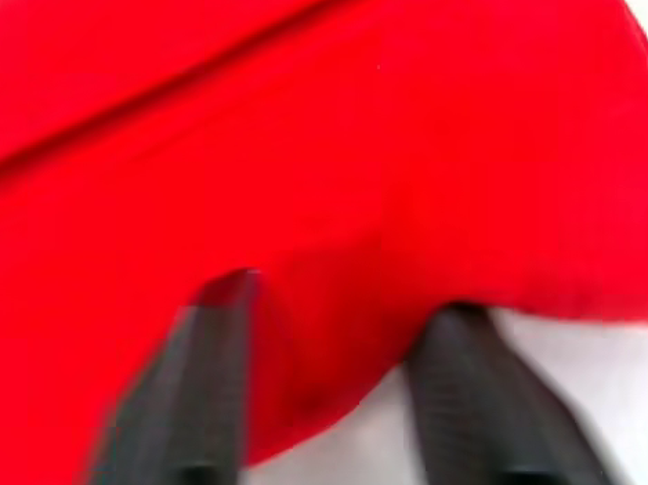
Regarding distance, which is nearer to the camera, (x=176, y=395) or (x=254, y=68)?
(x=176, y=395)

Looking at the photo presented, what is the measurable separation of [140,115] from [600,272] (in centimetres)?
9.6

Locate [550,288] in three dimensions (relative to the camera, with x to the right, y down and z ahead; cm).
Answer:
(3.2, 0.6, 8.0)

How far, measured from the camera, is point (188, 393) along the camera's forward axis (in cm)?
6.4

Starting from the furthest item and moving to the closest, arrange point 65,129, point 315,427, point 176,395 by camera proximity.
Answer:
point 65,129 > point 315,427 > point 176,395

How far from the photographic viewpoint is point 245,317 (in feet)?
0.25

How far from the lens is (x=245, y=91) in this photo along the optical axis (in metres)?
0.11

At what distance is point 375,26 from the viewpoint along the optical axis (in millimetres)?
103

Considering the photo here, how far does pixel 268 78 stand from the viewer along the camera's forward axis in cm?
11.0

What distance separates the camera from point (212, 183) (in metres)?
0.11

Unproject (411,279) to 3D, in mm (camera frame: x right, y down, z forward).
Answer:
(13, 6, 83)

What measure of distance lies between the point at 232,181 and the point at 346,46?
1.37 inches

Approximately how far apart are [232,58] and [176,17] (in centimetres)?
1.8

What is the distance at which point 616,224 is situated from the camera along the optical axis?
0.08 meters

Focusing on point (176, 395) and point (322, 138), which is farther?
point (322, 138)

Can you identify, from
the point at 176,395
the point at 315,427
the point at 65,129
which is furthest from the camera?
the point at 65,129

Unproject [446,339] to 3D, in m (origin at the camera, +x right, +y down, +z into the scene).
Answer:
(0.016, 0.013, 0.072)

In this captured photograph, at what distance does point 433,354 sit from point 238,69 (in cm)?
7.2

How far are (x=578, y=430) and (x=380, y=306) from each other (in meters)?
0.03

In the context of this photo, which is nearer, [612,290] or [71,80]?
[612,290]

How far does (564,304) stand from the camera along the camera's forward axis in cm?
8.0

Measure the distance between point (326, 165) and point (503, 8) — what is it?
4.1 cm

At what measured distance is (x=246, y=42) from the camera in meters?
0.11
